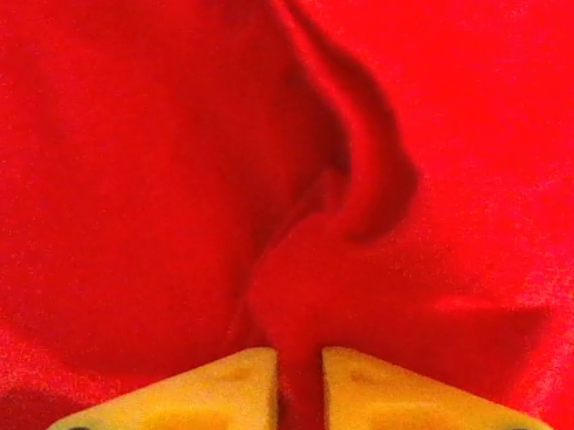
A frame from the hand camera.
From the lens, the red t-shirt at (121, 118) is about 8.8cm away.
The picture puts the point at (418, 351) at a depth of 9.7cm.
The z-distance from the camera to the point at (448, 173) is 9.7cm.
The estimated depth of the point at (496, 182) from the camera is 10.0cm.
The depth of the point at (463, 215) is 9.7cm.
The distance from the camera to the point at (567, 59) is 10.1cm.
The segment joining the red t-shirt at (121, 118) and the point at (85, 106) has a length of 0.6cm.
